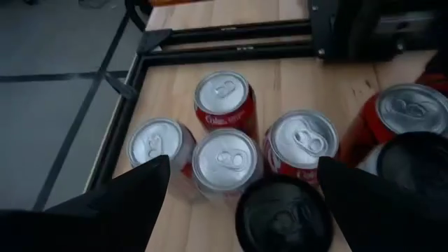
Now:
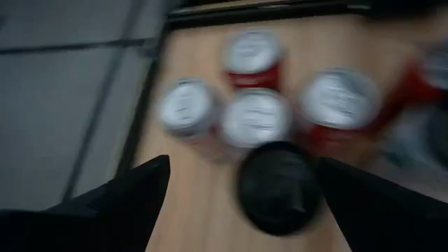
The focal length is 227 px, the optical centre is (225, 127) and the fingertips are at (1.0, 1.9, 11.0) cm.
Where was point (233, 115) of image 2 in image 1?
[205, 155]
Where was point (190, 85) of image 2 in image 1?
[161, 124]
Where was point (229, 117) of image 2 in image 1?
[201, 157]
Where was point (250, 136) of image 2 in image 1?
[221, 178]
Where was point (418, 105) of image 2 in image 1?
[375, 145]
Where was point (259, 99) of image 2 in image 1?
[229, 140]
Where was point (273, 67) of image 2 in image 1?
[243, 108]
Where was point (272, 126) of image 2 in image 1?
[242, 167]
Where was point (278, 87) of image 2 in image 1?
[247, 129]
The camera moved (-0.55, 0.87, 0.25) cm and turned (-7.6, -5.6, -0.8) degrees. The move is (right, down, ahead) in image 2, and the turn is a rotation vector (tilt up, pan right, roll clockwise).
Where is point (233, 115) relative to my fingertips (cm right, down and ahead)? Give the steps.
Match in image 1: (205, 155)
Lens distortion: small
Corrected for the turn = (205, 155) rotated by (7.6, 5.6, 0.8) degrees = (227, 125)
Shift in y = 125 − 115 = 10 px
Pixels from centre = 125 − 127 = -2 px
Depth = (focal length × move down − pixels from centre × move ahead) ÷ shift = (227 × 0.87 − (-2) × 0.25) ÷ 10 = (197.49 − (-0.5)) ÷ 10 = 197.99 ÷ 10 = 19.8 cm
Right of the camera = (x − centre x) × depth ÷ focal length = (233 − 225) × 19.8 ÷ 227 = 0.7 cm
Down from the camera = (y − centre y) × depth ÷ focal length = (115 − 127) × 19.8 ÷ 227 = -1.0 cm
Offset = (right, down, depth) − fingertips = (0.7, -1.0, 19.8) − (1.0, 1.9, 11.0) = (-0.3, -2.9, 8.8) cm
Between the fingers? no
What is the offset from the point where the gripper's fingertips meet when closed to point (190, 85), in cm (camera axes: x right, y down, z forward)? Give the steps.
Match in image 1: (161, 124)
Lens distortion: small
Corrected for the turn = (161, 124) rotated by (7.6, 5.6, 0.8) degrees = (184, 93)
Shift in y = 93 − 85 = 8 px, too small to triangulate
Depth by eye ≈ 21.7 cm
Right of the camera = (x − centre x) × depth ÷ focal length = (190 − 225) × 21.7 ÷ 227 = -3.3 cm
Down from the camera = (y − centre y) × depth ÷ focal length = (85 − 127) × 21.7 ÷ 227 = -4.0 cm
Offset = (right, down, depth) − fingertips = (-3.3, -4.0, 21.7) − (1.0, 1.9, 11.0) = (-4.3, -5.9, 10.7) cm
Between the fingers? no
